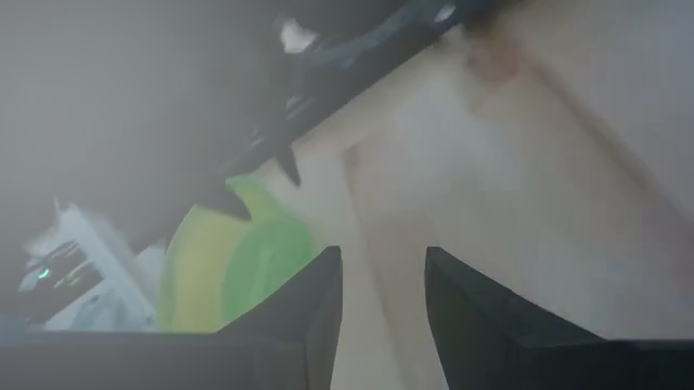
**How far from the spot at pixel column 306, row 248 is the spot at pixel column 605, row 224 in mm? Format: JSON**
{"answer_mm": 155}

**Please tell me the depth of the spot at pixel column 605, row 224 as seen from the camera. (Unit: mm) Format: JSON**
{"answer_mm": 136}

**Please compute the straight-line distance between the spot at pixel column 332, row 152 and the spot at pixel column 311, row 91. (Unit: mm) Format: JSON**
{"answer_mm": 49}

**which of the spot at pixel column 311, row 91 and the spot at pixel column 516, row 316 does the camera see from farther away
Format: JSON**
{"answer": "spot at pixel column 311, row 91"}

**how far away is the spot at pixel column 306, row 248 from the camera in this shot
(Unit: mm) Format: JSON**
{"answer_mm": 222}

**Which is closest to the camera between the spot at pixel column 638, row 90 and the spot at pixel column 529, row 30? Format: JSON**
{"answer": "spot at pixel column 638, row 90"}

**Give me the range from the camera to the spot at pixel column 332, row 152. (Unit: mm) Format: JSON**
{"answer_mm": 243}

